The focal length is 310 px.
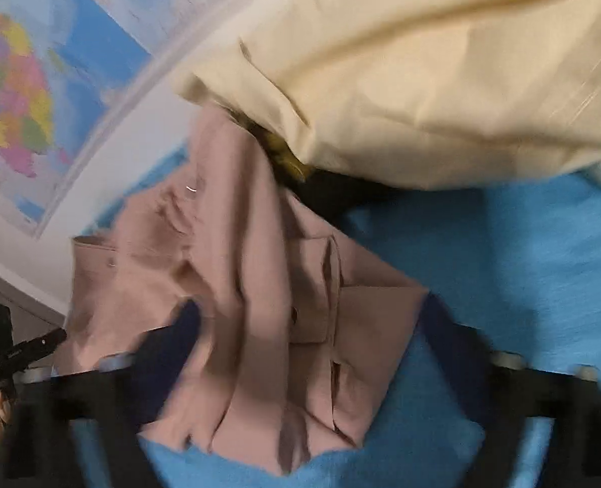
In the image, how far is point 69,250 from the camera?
28.57 inches

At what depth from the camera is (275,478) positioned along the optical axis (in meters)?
0.17

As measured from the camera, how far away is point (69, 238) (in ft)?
2.16

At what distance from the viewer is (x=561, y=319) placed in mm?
119

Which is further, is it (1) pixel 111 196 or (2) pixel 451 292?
(1) pixel 111 196

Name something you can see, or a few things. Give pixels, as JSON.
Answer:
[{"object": "bright blue sheet", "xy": [584, 294]}]

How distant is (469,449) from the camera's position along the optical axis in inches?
4.52

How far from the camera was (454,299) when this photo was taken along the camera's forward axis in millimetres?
159

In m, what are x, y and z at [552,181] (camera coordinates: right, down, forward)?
(0.161, -0.036, 0.148)

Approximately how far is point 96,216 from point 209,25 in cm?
48.8

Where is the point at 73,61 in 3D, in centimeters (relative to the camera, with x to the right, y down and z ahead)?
(-28.6, -21.8, 25.8)

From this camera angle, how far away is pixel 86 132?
0.36 meters

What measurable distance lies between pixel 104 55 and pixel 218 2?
0.16 meters

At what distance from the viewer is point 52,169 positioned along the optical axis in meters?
0.43

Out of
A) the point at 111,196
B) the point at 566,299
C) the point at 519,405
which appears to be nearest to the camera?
the point at 519,405

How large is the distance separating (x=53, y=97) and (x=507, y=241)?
53.5 cm

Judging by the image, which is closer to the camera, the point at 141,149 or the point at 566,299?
the point at 566,299

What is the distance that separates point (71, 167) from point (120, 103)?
0.20 m
